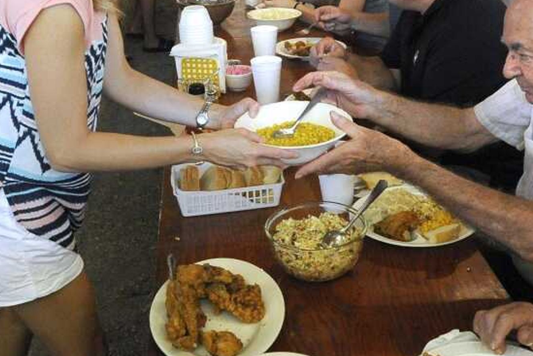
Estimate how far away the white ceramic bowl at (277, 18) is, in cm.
400.8
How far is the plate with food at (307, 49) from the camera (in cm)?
359.4
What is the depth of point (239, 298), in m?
1.526
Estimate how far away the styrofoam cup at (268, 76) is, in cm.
254.9
